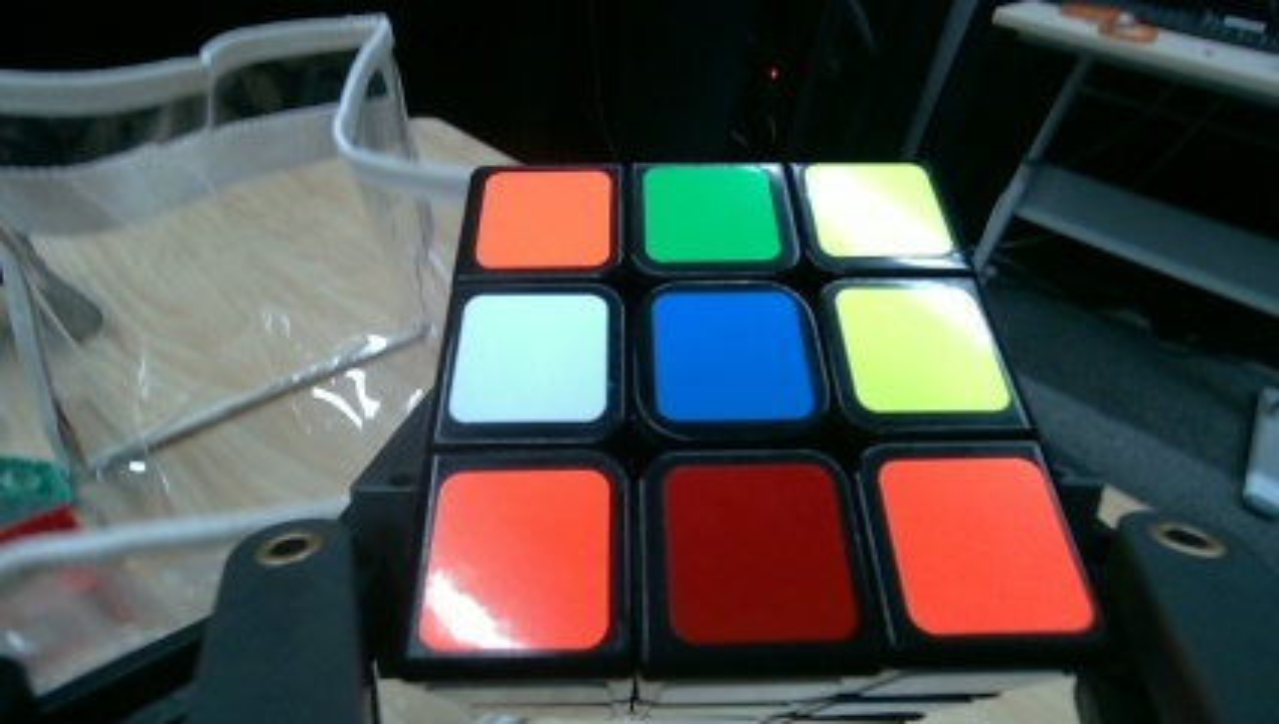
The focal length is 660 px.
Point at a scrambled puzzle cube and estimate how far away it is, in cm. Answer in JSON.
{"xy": [740, 408], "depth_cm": 7.1}
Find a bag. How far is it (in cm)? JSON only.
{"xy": [194, 245], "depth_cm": 49.7}
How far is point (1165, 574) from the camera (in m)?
0.060
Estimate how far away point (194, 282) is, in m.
0.465
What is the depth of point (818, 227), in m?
0.085
